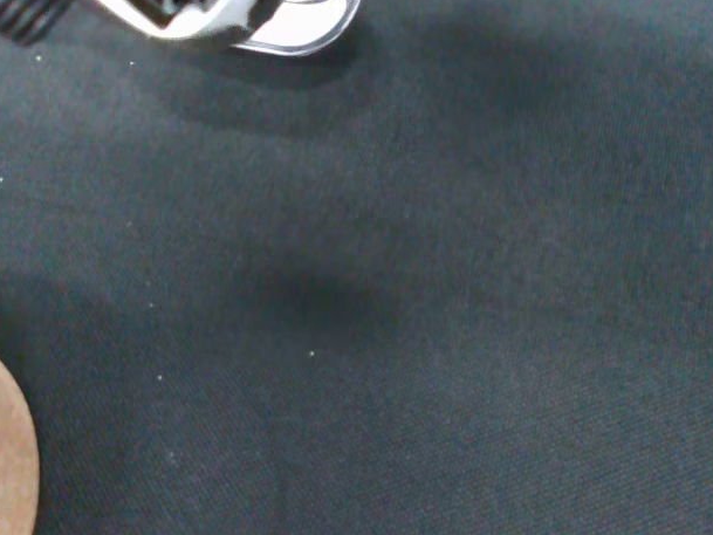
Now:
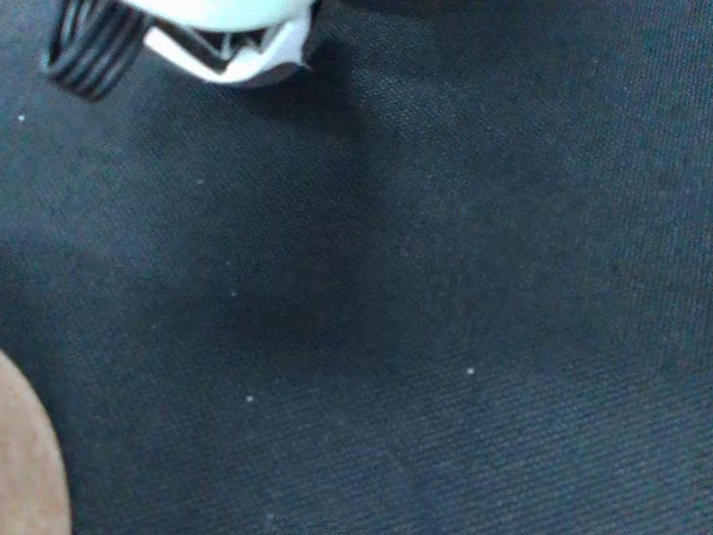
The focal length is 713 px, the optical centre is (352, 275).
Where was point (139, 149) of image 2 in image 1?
[87, 201]
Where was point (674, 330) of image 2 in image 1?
[453, 321]
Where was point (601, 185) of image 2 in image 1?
[416, 218]
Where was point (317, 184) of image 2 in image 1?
[215, 223]
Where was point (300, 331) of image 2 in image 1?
[197, 331]
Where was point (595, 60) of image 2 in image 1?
[423, 122]
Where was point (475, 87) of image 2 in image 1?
[335, 145]
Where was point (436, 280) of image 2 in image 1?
[294, 291]
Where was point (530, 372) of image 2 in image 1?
[353, 353]
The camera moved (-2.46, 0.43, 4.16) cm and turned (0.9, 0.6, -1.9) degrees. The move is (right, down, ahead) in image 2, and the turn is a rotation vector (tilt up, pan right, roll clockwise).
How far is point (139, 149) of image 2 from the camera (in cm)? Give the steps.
Same point in image 1: (87, 201)
Lens distortion: small
With the camera's turn undone = (87, 201) rotated by (-0.9, -0.6, 1.9) degrees = (81, 203)
Shift in x = 81 − 139 = -58 px
Pixels from centre = 81 − 352 = -271 px
Depth = (focal length × move right − pixels from centre × move ahead) / shift = (713 × (-2.46) − (-271) × 4.16) / (-58) = (-1753.98 − (-1127.36)) / (-58) = -626.62 / (-58) = 10.8 cm
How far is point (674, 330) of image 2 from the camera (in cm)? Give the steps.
Same point in image 1: (453, 321)
Lens distortion: small
With the camera's turn undone = (453, 321) rotated by (-0.9, -0.6, 1.9) degrees = (444, 335)
Shift in x = 444 − 674 = -230 px
Pixels from centre = 444 − 352 = 92 px
Depth = (focal length × move right − pixels from centre × move ahead) / shift = (713 × (-2.46) − 92 × 4.16) / (-230) = (-1753.98 − 382.72) / (-230) = -2136.7 / (-230) = 9.3 cm
